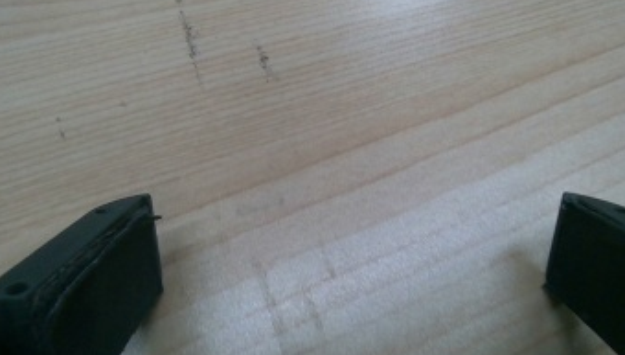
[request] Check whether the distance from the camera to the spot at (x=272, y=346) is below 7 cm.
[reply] no
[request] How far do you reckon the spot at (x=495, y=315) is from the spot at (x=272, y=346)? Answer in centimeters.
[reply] approximately 6.1 cm
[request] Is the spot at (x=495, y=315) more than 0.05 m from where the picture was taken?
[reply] yes
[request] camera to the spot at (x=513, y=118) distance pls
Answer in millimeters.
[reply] approximately 134 mm
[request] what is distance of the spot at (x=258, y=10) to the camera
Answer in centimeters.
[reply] approximately 15.0 cm
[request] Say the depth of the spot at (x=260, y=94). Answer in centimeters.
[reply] approximately 13.4 cm
